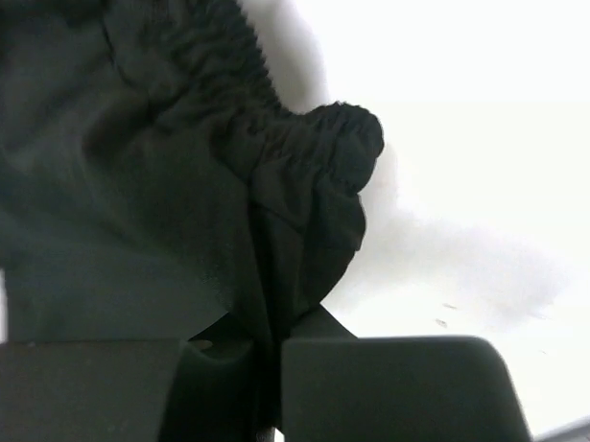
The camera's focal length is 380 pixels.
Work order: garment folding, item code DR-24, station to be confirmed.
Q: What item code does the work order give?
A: DR-24
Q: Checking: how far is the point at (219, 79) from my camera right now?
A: 15.1 centimetres
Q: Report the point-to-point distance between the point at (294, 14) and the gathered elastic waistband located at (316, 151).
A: 6.8 centimetres
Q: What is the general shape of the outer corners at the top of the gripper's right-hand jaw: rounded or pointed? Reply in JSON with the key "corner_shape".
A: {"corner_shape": "rounded"}
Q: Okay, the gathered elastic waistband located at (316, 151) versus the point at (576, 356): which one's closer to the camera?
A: The gathered elastic waistband located at (316, 151)
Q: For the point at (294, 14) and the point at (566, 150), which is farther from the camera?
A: The point at (294, 14)
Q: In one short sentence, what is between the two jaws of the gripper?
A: A fold of dark fabric is between the gripper's jaws.
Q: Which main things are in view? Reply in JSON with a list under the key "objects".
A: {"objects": ["dark fabric with a gathered edge", "gripper jaws", "white surface"]}
